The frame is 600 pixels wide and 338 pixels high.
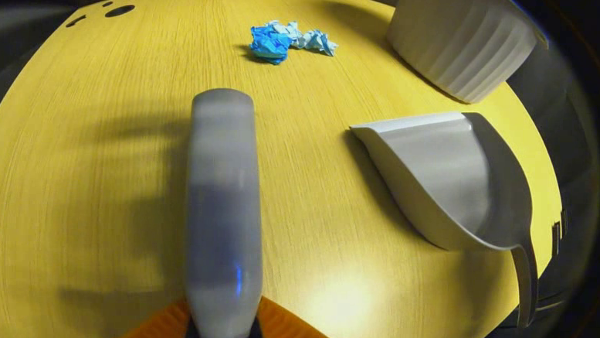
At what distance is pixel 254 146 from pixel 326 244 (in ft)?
0.281

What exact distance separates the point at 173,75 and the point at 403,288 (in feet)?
0.918

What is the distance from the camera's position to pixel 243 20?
260mm

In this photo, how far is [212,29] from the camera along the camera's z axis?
23.8 centimetres

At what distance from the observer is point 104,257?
10.9cm

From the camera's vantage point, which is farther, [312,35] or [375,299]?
[312,35]

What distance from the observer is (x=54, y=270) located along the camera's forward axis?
8.9 centimetres

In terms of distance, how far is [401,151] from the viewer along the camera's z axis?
21.4cm

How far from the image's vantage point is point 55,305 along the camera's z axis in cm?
7.7

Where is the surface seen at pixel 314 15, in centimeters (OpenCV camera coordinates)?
(4.4, -26.1, 30.9)

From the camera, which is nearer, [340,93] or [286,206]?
[286,206]

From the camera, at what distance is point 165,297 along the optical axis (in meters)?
0.111

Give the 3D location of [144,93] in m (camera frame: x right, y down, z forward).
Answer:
(-0.129, -0.080, 0.174)

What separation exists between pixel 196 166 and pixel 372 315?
0.530ft

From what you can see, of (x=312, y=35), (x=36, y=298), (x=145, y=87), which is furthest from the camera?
(x=312, y=35)

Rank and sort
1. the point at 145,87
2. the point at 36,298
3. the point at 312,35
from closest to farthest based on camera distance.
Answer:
the point at 36,298
the point at 145,87
the point at 312,35

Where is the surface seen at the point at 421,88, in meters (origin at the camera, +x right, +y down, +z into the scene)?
(0.168, -0.119, 0.285)

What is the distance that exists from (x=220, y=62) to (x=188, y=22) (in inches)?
4.33

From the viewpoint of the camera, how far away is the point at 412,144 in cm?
22.4

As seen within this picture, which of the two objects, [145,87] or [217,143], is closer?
[217,143]

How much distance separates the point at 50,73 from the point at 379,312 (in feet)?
1.400

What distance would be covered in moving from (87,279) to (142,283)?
0.041 meters

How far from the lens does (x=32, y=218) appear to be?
0.319 feet
